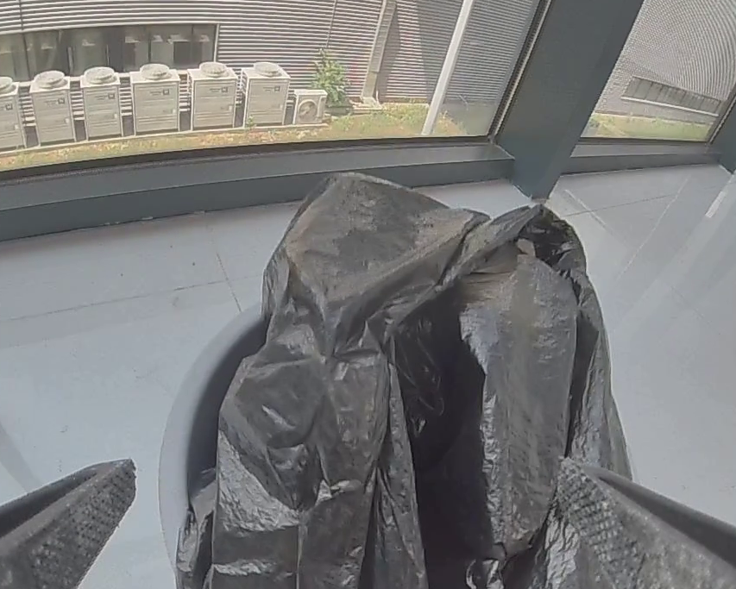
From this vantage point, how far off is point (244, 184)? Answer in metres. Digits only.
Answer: 0.63
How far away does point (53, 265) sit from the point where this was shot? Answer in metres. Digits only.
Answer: 0.48
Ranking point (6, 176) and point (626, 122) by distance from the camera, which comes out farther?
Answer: point (626, 122)
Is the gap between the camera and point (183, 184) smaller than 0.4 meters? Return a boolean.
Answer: False
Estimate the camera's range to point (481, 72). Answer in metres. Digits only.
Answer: 0.80
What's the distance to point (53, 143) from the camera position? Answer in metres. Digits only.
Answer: 0.52
